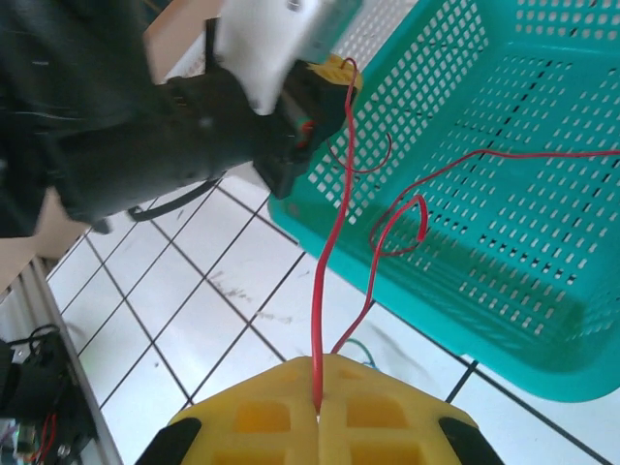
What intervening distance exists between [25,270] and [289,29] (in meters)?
0.739

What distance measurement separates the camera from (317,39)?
18.5 cm

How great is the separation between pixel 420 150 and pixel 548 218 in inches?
5.50

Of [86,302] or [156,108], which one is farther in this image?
[86,302]

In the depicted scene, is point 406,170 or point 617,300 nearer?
point 617,300

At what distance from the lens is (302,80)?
0.223 meters

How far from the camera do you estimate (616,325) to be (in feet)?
0.599

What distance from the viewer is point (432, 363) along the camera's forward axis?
30.7 cm

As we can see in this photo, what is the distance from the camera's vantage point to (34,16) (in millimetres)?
124

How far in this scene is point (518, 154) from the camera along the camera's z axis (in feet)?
1.142

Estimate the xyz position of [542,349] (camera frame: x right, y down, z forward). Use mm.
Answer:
(167, 81, 272)

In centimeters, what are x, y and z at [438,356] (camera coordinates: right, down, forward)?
(10.4, 9.7, 30.8)

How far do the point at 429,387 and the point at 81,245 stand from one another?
1.956 ft

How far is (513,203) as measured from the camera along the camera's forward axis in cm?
33.2

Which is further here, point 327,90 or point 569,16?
point 569,16

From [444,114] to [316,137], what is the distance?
241 millimetres

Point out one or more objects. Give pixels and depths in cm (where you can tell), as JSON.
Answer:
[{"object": "teal basket", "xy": [542, 373], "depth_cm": 18.4}, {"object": "red cable", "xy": [330, 240]}]

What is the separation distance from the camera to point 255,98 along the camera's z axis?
209 mm
